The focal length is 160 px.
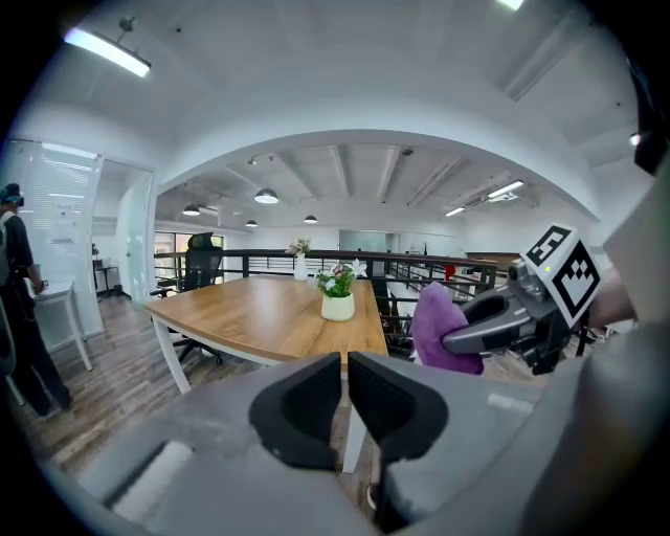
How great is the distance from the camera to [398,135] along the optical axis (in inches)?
45.50

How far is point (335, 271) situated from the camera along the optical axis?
1.641 feet

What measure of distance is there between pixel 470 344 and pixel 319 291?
789mm

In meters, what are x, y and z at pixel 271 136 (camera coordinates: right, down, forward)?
(-0.692, -1.401, 1.271)

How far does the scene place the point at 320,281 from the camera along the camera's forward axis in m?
0.493

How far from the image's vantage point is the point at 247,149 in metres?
1.372

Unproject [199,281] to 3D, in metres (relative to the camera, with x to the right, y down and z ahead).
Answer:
(-1.351, 0.096, 1.243)

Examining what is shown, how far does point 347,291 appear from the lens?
51.2 cm

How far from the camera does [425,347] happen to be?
180 millimetres

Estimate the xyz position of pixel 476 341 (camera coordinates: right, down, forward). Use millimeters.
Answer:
(144, 74, 125)

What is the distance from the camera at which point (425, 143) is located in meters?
1.187

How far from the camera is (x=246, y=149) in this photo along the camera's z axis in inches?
53.78

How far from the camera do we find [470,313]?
17.9 cm
